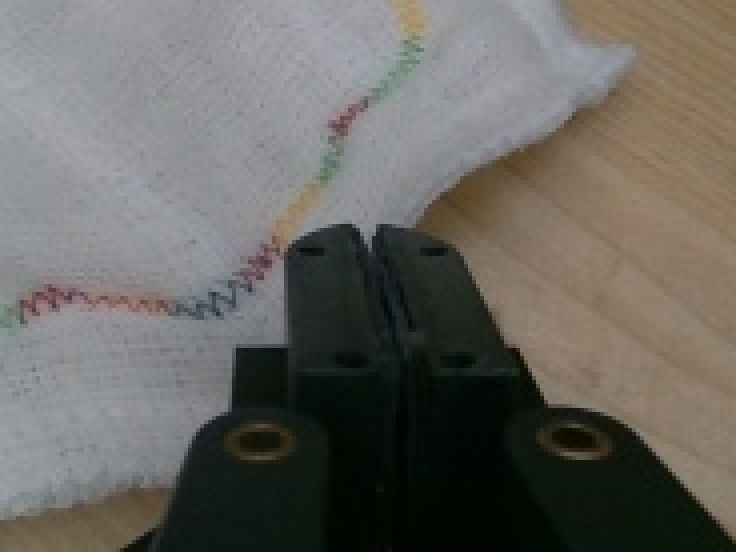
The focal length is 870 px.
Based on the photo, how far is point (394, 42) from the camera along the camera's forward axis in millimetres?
151

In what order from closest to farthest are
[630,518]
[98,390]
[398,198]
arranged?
1. [630,518]
2. [98,390]
3. [398,198]

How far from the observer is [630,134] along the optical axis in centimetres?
15.2

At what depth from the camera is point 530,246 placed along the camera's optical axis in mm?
142

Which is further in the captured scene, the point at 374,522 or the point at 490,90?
the point at 490,90

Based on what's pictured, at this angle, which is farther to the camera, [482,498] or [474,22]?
[474,22]

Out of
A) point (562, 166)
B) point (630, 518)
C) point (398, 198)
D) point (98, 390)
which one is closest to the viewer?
point (630, 518)

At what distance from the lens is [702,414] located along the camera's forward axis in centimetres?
13.6

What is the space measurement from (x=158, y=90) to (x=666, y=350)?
0.091 meters

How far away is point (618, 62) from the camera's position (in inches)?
6.07

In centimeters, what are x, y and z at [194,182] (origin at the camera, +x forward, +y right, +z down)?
(12.1, -2.5, -1.3)

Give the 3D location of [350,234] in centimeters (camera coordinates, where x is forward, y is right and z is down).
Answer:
(10.6, -0.2, -0.5)

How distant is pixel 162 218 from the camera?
0.116 metres

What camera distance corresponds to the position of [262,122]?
141mm

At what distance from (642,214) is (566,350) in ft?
0.092

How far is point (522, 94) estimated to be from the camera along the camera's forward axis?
5.45 inches

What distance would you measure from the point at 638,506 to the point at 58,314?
72mm

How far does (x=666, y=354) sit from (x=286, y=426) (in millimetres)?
85

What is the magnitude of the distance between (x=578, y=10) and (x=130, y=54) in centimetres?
8.1

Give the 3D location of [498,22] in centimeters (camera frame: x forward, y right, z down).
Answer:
(14.7, 2.2, -4.3)

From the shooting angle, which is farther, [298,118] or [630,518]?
[298,118]

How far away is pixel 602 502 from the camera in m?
0.064
